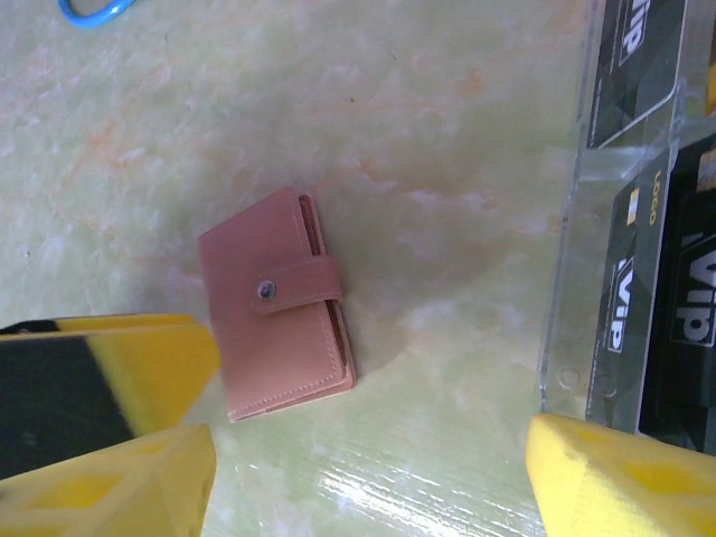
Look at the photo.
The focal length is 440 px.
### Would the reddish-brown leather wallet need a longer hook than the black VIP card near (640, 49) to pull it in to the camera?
yes

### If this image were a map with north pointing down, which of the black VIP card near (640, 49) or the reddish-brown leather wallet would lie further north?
the reddish-brown leather wallet

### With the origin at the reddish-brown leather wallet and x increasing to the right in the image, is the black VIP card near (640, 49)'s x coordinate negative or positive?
positive

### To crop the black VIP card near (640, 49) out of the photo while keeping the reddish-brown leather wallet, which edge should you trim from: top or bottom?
top

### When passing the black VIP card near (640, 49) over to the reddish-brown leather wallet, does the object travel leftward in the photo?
yes

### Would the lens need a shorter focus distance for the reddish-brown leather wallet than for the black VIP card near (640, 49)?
no

